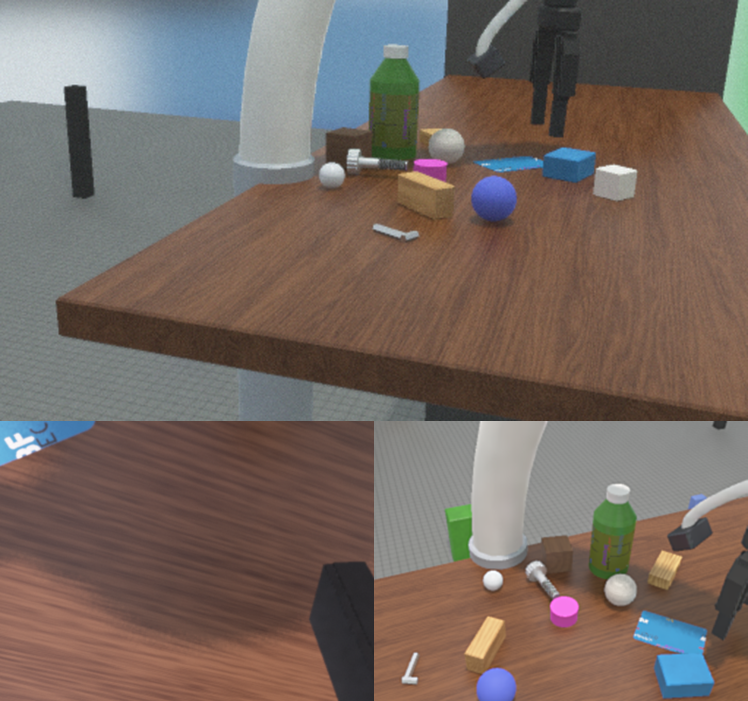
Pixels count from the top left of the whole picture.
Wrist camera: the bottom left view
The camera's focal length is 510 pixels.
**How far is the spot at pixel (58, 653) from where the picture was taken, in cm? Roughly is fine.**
roughly 16 cm

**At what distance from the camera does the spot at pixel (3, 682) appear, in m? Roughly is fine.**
roughly 0.17 m

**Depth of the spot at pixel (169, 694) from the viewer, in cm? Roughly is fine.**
roughly 18 cm

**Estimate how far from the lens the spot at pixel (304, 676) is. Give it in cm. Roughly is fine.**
roughly 18 cm

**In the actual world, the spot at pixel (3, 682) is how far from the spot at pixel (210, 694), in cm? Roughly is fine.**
roughly 7 cm

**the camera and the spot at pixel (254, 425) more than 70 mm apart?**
yes

